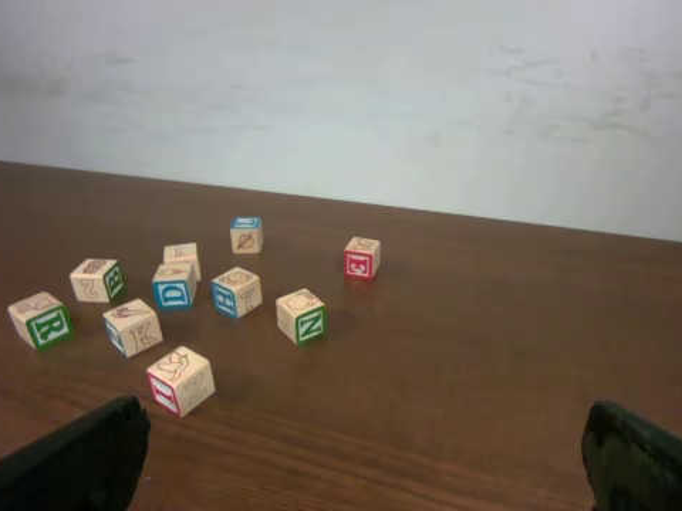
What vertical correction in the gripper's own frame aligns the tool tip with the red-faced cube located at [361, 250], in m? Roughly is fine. down: 0.12
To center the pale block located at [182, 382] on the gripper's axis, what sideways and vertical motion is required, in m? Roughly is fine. left: 0.12 and down: 0.13
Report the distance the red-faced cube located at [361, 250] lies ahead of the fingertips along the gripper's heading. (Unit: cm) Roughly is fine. 35
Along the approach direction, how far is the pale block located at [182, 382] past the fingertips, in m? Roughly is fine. 0.17
